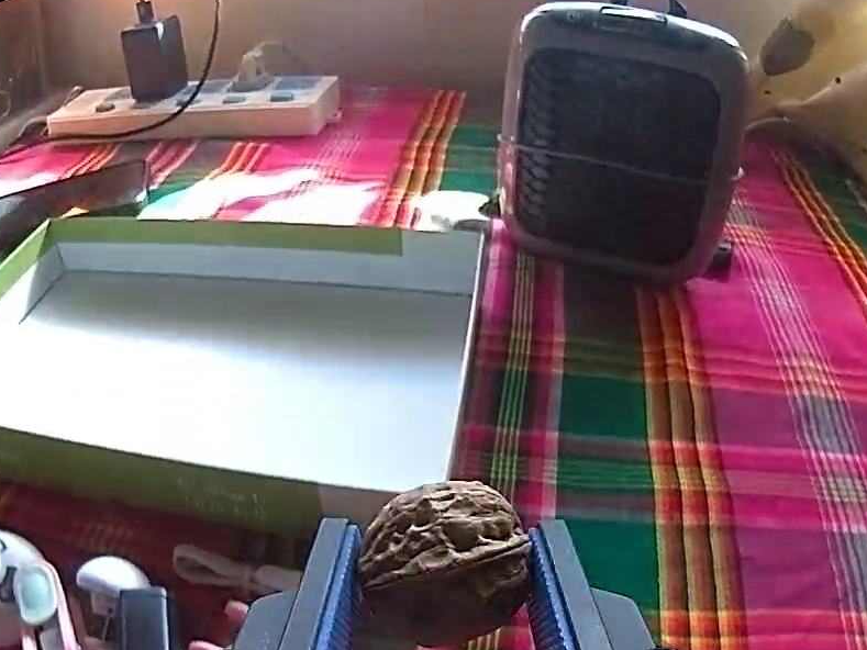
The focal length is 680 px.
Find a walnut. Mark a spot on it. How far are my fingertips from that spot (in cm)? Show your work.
Where the fingertips would meet: at (441, 557), depth ≈ 12.9 cm
Walnut: at (443, 552), depth ≈ 10.6 cm
Forward = object depth - fingertip depth = 10.6 - 12.9 = -2.3 cm
Right of the fingertips ≈ 0.0 cm
Down from the fingertips ≈ -0.7 cm
Straight-line distance = √(forward² + right² + down²) = √((-2.3)² + 0.0² + (-0.7)²) = 2.4 cm
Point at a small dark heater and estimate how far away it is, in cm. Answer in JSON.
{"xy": [626, 101], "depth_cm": 27.8}
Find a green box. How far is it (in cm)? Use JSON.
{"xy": [242, 373], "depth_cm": 28.3}
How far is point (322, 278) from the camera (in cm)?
32.5
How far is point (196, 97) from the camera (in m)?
0.495
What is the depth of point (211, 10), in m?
0.579
